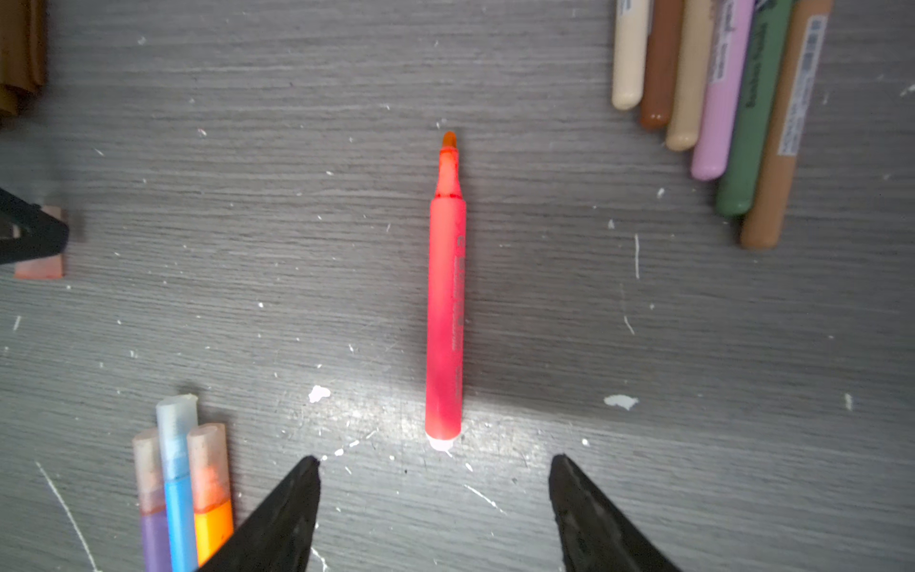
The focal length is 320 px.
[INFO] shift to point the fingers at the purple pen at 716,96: 9.5 cm right, then 9.4 cm up.
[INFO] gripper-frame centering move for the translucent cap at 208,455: 11.5 cm left, then 5.0 cm down.
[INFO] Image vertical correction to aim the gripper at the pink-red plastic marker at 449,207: Up.
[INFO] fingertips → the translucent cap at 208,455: 13.3 cm.
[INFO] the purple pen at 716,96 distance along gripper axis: 6.6 cm.
